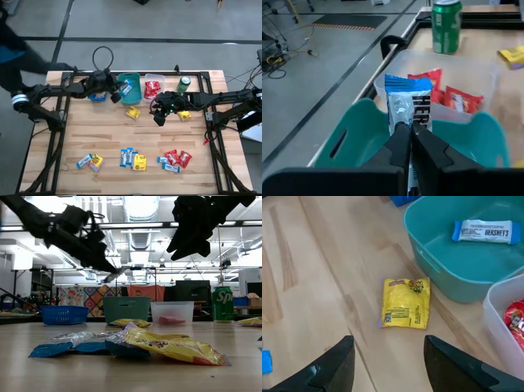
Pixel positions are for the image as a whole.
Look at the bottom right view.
Along the gripper's forward direction, how far do the fingertips have left to the yellow packet at (407, 303)? Answer in cm. Number only. 17.1
right of the claw: the yellow packet at (407, 303)? Yep
